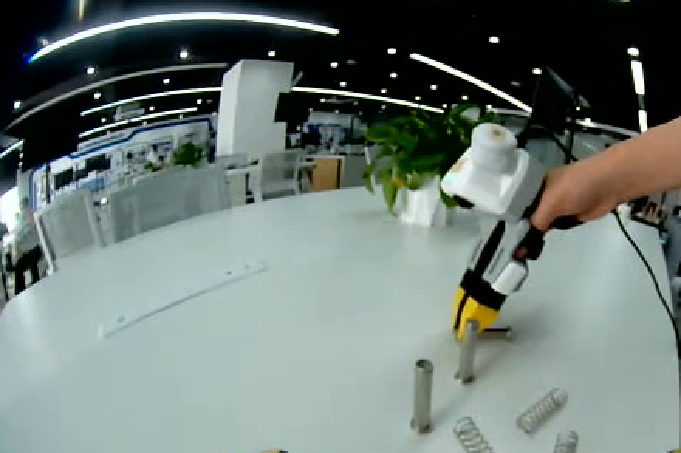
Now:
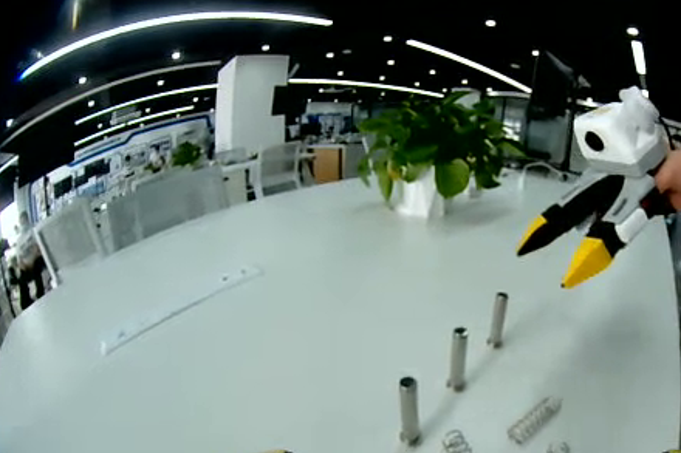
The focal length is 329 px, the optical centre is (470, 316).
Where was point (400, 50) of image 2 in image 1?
[403, 63]
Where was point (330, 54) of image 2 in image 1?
[334, 64]
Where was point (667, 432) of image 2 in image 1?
[671, 429]
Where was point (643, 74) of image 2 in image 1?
[641, 95]
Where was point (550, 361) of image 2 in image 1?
[554, 358]
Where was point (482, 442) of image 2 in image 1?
[492, 431]
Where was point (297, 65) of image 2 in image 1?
[301, 73]
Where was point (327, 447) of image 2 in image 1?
[334, 432]
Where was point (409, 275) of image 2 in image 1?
[414, 277]
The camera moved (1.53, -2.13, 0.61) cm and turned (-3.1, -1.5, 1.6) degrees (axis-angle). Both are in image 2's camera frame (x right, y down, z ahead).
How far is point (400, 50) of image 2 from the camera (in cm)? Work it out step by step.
Same point in image 1: (403, 63)
Lens distortion: too large to triangulate
Depth ≈ 437.7 cm
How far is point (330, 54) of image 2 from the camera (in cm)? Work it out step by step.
Same point in image 1: (334, 64)
Lens distortion: too large to triangulate
Depth ≈ 421.2 cm
